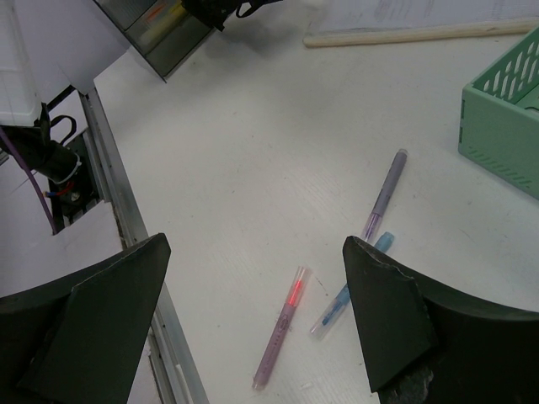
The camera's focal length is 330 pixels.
If the gripper moved left, as seen from its wrist camera, would that carry it toward the blue pen seen at column 338, row 305?
no
Which has less clearance from the photo's top edge, the pink pen seen at column 263, row 374 or the blue pen seen at column 338, row 305?
the blue pen
In image coordinates where y increases downward, which object has the bigger y value: the blue pen seen at column 338, row 305 or the pink pen seen at column 263, row 374?
the pink pen
